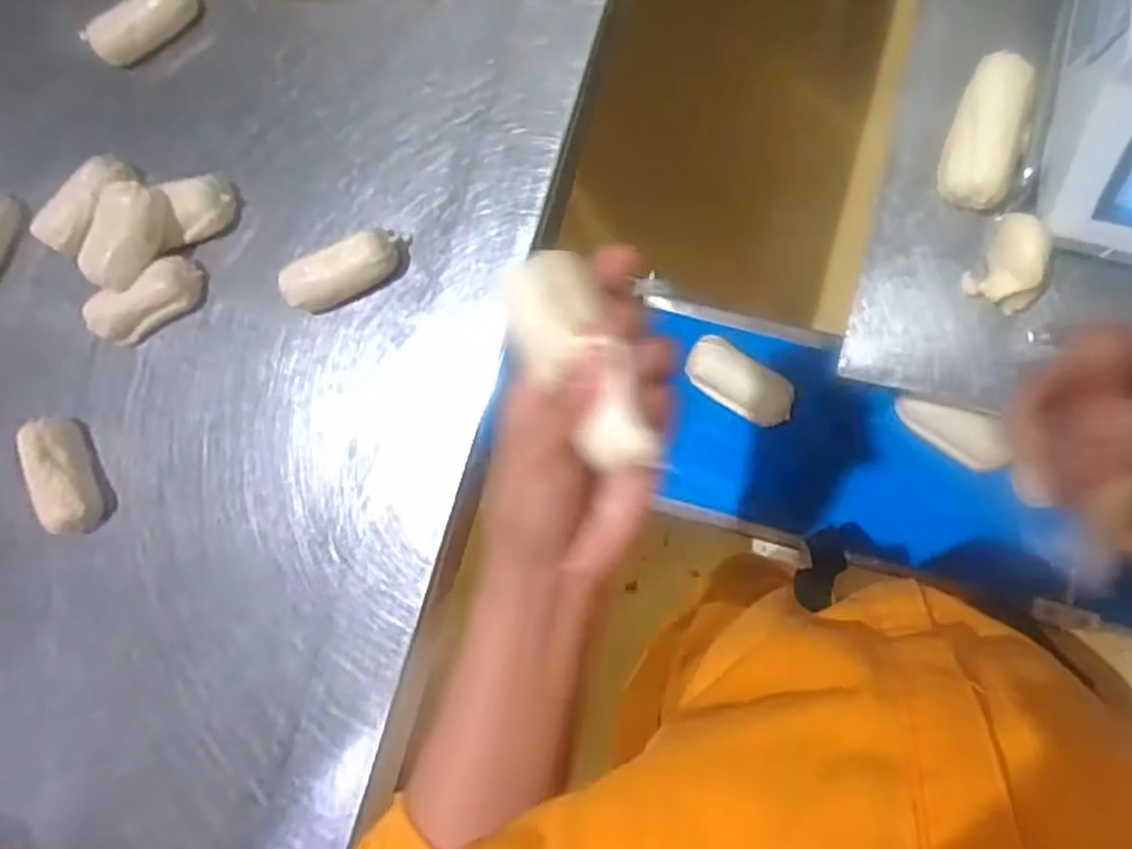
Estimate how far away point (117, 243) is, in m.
0.557
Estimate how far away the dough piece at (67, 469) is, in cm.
60.0
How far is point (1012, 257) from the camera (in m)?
0.407
